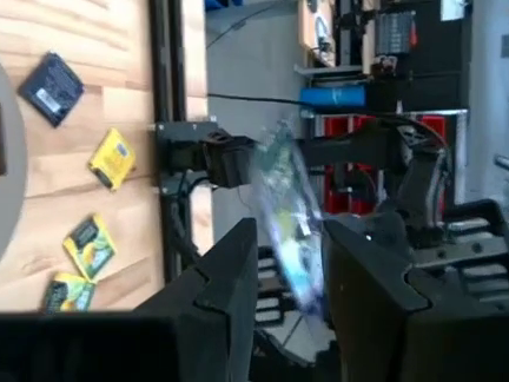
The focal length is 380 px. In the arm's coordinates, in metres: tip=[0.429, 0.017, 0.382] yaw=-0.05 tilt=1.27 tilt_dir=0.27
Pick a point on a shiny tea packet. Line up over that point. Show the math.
Shiny tea packet: pixel (288, 212)
Where the gripper would land: left of the image
Gap right in the image ≈ 0.020 m
Gap up in the image ≈ 0.005 m
Image right, in the arm's axes = (cos(yaw), sin(yaw)) = (cos(-0.05), sin(-0.05)) = (0.999, -0.050)
Image up, in the arm's axes = (-sin(yaw), cos(yaw)) = (0.050, 0.999)
Move = gap right * image right + gap up * image up = 0.020 * (0.999, -0.050) + 0.005 * (0.050, 0.999) = (0.020, 0.004) m
New position = tip + move = (0.429, 0.017) + (0.020, 0.004) = (0.449, 0.021) m
Distance to move = sqrt(0.020^2 + 0.004^2) = 0.02040 m
Already lined up (within 0.02 m)? 0.02040 >= 0.02, so no
